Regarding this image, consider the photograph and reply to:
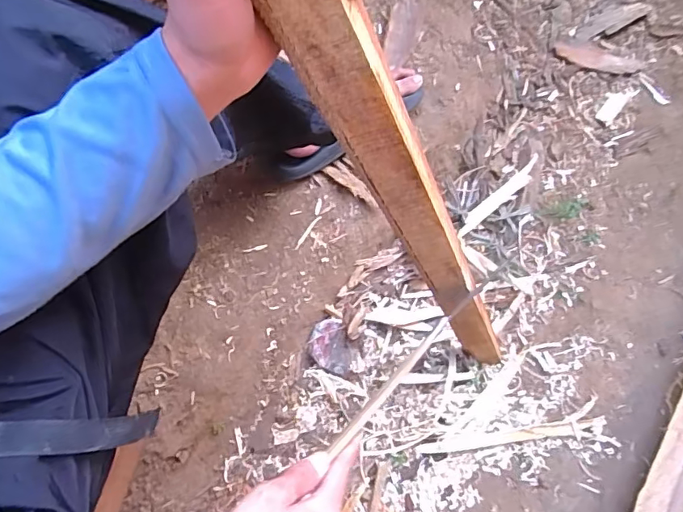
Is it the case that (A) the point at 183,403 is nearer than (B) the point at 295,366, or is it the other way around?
(A) the point at 183,403

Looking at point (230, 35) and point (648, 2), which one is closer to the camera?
point (230, 35)

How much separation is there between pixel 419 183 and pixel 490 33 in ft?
2.266

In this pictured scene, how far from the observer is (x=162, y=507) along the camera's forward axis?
658 millimetres

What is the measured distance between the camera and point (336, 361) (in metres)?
0.733

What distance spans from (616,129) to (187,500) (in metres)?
0.932

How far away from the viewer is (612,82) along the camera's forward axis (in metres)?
0.931

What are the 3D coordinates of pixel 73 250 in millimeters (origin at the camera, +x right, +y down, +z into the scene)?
(-156, -3, 290)

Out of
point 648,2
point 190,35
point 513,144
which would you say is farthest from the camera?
point 648,2

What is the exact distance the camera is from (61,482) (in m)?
0.364

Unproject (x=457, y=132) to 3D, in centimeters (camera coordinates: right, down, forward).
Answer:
(19.0, -20.1, 81.2)

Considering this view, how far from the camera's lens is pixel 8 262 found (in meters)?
0.274

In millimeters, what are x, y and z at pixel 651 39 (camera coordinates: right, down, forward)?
(604, -423, 972)

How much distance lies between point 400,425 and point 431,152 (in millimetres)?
412

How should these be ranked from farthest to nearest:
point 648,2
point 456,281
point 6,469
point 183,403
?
point 648,2 → point 183,403 → point 456,281 → point 6,469

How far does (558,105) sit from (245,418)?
2.495ft

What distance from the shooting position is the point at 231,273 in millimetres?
703

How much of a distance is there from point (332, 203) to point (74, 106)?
491 mm

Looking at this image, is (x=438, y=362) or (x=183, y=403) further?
(x=438, y=362)

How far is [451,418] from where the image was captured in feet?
2.353

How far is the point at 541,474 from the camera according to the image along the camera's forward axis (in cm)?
65.4

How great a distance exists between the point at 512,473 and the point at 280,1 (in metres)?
0.646

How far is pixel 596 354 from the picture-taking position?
2.352 ft
